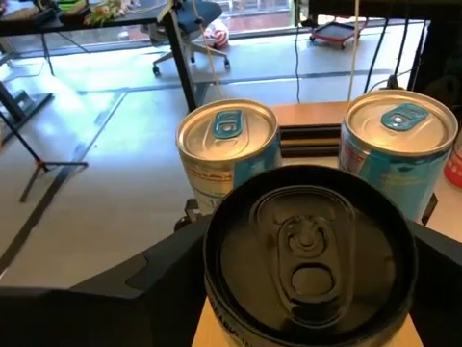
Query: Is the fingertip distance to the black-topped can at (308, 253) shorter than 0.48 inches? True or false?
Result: False
